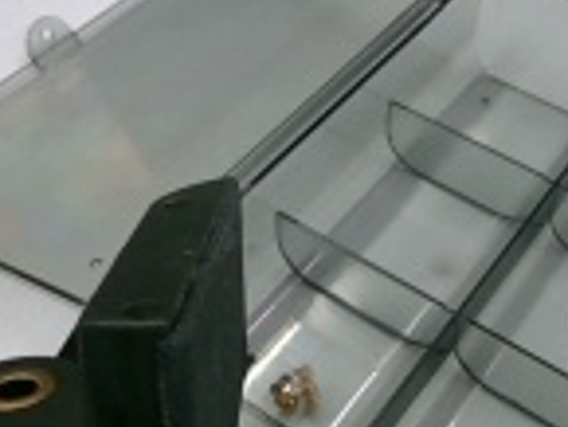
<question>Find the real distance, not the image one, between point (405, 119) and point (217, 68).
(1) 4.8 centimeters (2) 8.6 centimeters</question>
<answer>(2)</answer>
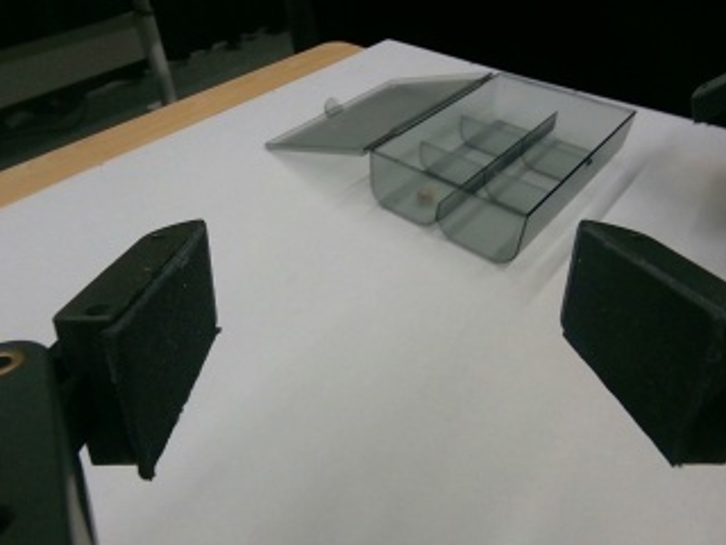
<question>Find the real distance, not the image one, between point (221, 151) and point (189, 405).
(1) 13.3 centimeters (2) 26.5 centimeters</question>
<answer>(2)</answer>
